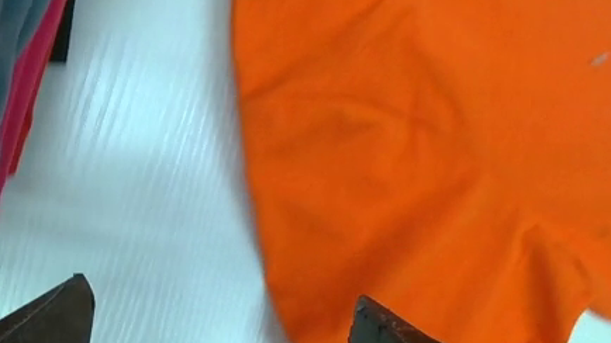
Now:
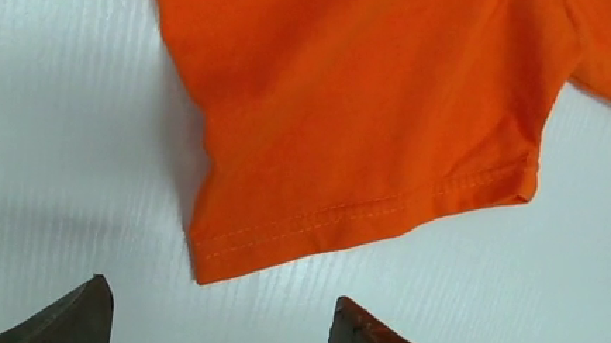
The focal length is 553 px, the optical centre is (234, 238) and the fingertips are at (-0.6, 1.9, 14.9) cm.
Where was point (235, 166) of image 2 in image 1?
out of view
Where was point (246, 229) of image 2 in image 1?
out of view
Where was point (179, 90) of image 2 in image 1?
[277, 326]
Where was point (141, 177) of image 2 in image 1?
out of view
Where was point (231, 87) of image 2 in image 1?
[314, 323]
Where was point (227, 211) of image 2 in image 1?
out of view
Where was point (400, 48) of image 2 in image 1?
[443, 290]
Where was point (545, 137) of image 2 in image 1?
out of view
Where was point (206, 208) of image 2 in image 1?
out of view
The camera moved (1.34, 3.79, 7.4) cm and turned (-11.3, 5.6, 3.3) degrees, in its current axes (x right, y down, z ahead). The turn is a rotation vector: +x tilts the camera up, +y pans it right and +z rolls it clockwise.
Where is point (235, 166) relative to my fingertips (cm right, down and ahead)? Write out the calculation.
In image 1: out of view, so can't triangulate
Estimated depth ≈ 19.7 cm
Right of the camera = (x − centre x) × depth ÷ focal length = (235 − 234) × 19.7 ÷ 553 = 0.0 cm
Down from the camera = (y − centre y) × depth ÷ focal length = (166 − 238) × 19.7 ÷ 553 = -2.6 cm
Offset = (right, down, depth) − fingertips = (0.0, -2.6, 19.7) − (-0.6, 1.9, 14.9) = (0.6, -4.5, 4.8) cm
If I closed now, would that point be between the fingertips? no
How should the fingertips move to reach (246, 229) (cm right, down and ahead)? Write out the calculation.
In image 1: out of view, so can't triangulate
Estimated depth ≈ 20.7 cm
Right of the camera = (x − centre x) × depth ÷ focal length = (246 − 234) × 20.7 ÷ 553 = 0.4 cm
Down from the camera = (y − centre y) × depth ÷ focal length = (229 − 238) × 20.7 ÷ 553 = -0.3 cm
Offset = (right, down, depth) − fingertips = (0.4, -0.3, 20.7) − (-0.6, 1.9, 14.9) = (1.0, -2.2, 5.8) cm
If I closed now, would that point be between the fingertips? no
